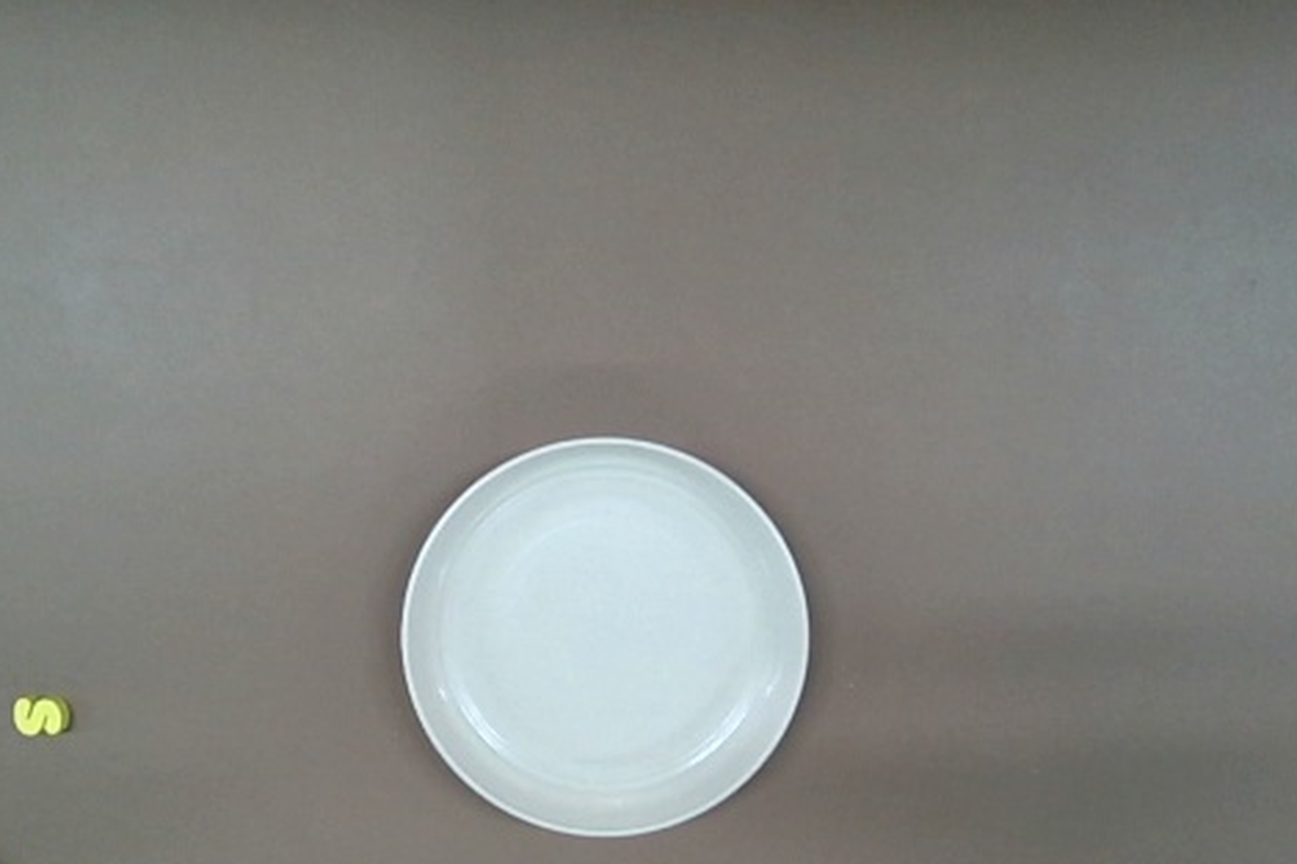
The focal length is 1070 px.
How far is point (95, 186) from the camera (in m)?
0.515
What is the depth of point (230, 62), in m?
0.507
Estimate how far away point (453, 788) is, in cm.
55.8
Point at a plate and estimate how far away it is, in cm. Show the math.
Position in the image: (602, 636)
Opposite edges: (401, 637), (807, 637)
Size in the image = 807 - 401 = 406 px
Physical size ~ 19.9 cm
Depth = focal length * physical size / size in the image = 1070 * 19.9 / 406 = 52.4 cm
